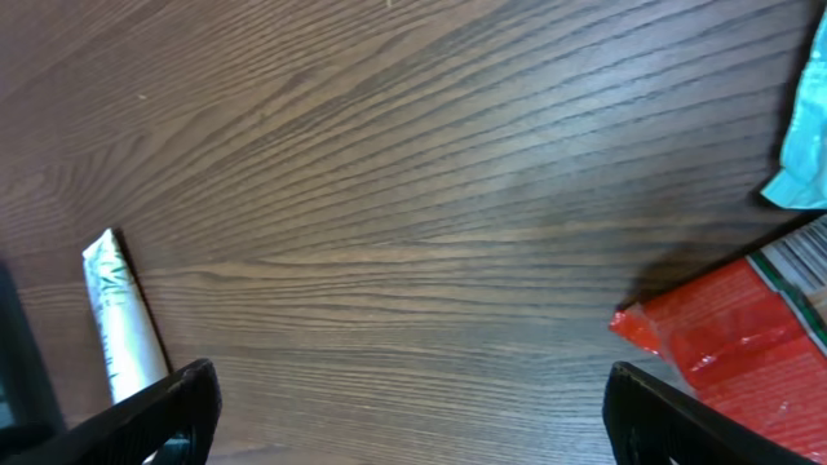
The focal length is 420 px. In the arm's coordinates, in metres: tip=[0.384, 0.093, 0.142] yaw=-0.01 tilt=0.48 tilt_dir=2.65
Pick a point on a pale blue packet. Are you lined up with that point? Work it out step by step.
Pale blue packet: pixel (796, 187)
Where the gripper would land: (527, 242)
Offset right in the image ≈ 0.106 m
Offset up in the image ≈ 0.036 m
Image right, in the arm's axes = (cos(yaw), sin(yaw)) = (cos(-0.01), sin(-0.01)) = (1.000, -0.010)
Image up, in the arm's axes = (-sin(yaw), cos(yaw)) = (0.010, 1.000)
Move = offset right × image right + offset up × image up = 0.106 × (1.000, -0.010) + 0.036 × (0.010, 1.000) = (0.106, 0.035) m
Goal = tip + move = (0.384, 0.093) + (0.106, 0.035) = (0.490, 0.128) m
Distance to move = √(0.106² + 0.035²) = 0.112 m
Lined up (within 0.02 m)? 0.112 ≥ 0.02, so no
